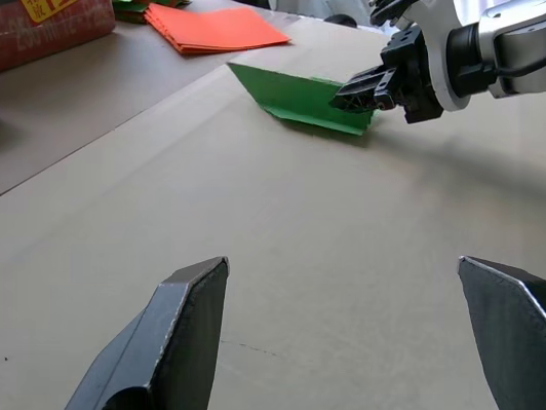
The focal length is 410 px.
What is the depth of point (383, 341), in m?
0.217
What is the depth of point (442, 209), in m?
0.304
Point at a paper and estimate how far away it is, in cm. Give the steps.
Pixel: (294, 98)
Endpoints: (293, 120), (302, 77)
Span in the image = sqrt((302 - 293)^2 + (120 - 77)^2) = 44 px
True span: about 3.9 cm
Distance from the camera = focal length * true span / span in the image = 410 * 3.9 / 44 = 36.3 cm
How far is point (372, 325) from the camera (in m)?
0.224
